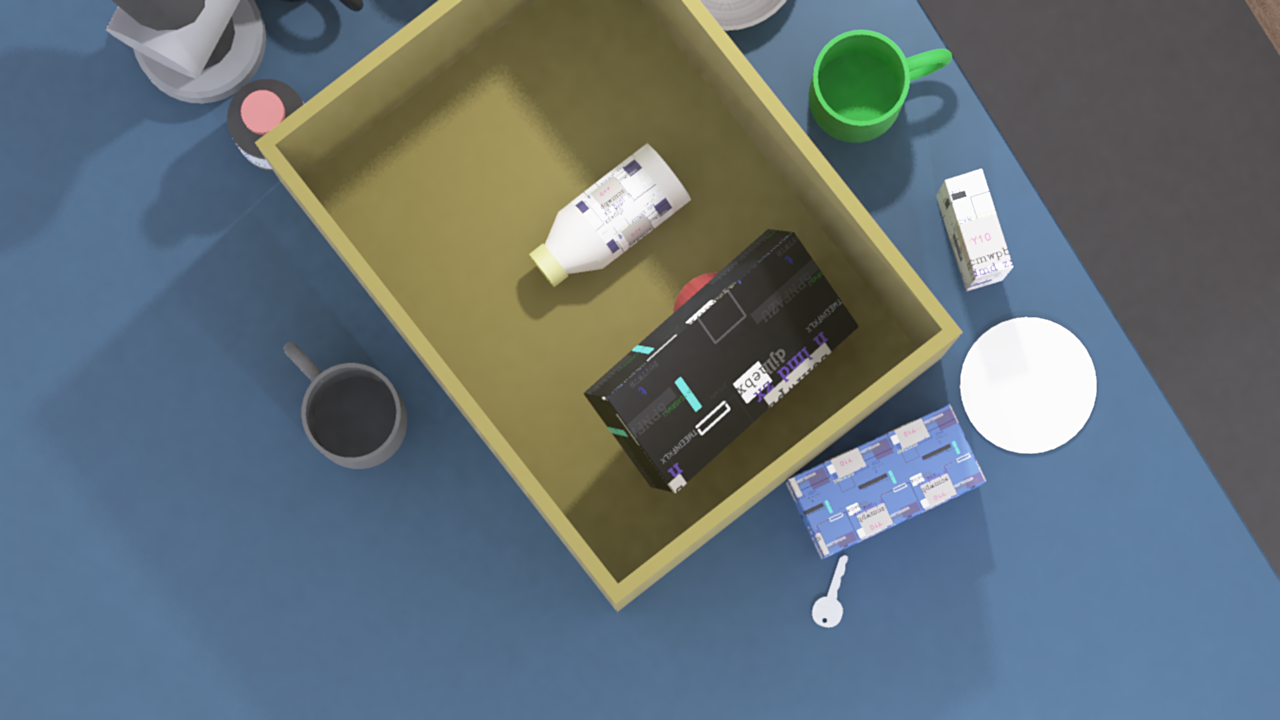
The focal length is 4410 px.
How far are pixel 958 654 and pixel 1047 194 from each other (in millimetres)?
843

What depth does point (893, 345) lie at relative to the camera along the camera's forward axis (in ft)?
10.570

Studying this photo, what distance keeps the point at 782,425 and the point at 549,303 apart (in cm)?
19.2

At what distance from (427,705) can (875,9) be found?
23.86 inches

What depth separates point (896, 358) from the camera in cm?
322.1

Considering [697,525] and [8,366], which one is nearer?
[697,525]

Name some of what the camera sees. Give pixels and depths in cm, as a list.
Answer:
- coaster [1028, 385]: 321.8 cm
- box [721, 360]: 311.4 cm

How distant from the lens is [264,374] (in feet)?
10.575

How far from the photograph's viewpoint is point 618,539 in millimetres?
3210

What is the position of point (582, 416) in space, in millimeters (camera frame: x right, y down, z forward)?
(-42, 41, 3218)

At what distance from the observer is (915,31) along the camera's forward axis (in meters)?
3.244

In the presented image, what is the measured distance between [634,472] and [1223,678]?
1.487 ft

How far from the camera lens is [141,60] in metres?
3.208

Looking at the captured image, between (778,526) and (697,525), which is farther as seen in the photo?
(778,526)

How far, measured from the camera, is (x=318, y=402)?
3.217 metres

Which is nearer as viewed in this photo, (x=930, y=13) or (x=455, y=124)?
(x=455, y=124)

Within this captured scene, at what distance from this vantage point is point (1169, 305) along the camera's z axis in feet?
12.952

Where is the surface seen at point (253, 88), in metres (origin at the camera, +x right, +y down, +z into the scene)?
(-0.276, -0.194, 3.149)
